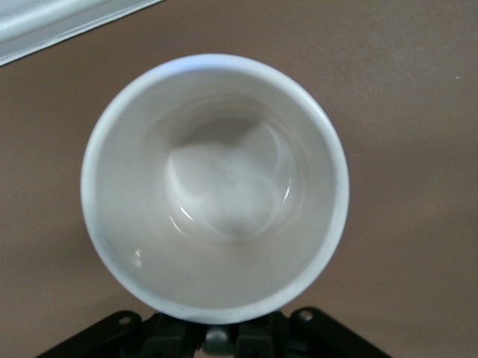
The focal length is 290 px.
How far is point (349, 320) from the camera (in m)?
0.182
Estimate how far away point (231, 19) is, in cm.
17.8
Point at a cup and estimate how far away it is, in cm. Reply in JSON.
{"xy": [214, 178], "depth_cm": 17.9}
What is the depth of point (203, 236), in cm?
17.8
